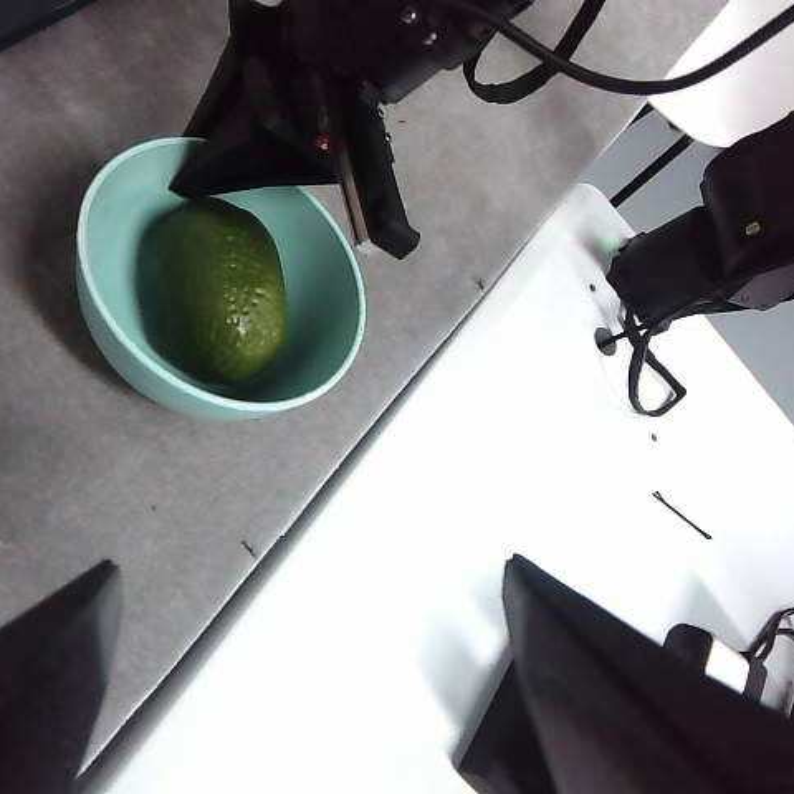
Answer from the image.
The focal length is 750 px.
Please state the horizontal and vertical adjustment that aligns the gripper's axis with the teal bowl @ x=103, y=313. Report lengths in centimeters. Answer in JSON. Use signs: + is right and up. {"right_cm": -7.6, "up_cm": 0.6}
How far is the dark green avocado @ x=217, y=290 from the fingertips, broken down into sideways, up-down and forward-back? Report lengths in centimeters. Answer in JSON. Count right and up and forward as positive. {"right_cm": -3.9, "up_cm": 0.8, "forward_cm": 18.5}
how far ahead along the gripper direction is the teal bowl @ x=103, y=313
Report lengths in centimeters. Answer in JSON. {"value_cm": 15.6}
